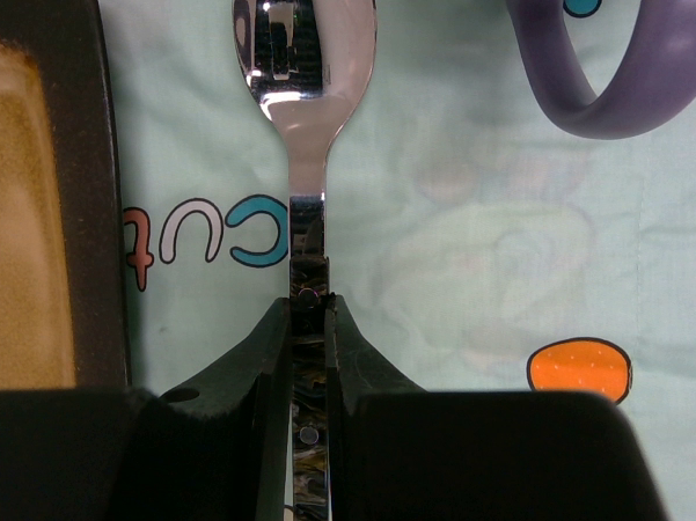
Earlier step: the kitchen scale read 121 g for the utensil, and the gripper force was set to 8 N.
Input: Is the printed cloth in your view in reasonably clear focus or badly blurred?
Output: Reasonably clear focus
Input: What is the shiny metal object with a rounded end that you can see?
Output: A spoon
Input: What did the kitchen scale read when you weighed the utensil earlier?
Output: The kitchen scale read 121 g.
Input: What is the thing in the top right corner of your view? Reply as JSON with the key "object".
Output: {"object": "purple curved handle"}
Input: How far is it from the fingertips to the spoon located at <302, 104>, in cm? Round it. Say it as you would aloud.
Output: Six centimetres.
